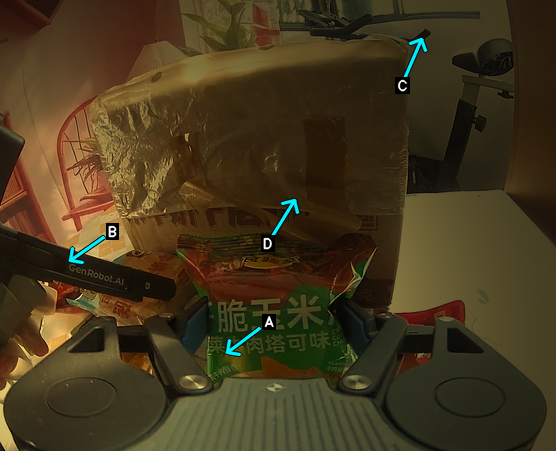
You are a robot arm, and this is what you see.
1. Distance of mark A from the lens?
~0.106 m.
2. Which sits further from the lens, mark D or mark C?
Mark C.
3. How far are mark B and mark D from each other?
~0.152 m.
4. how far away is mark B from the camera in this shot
~0.117 m.
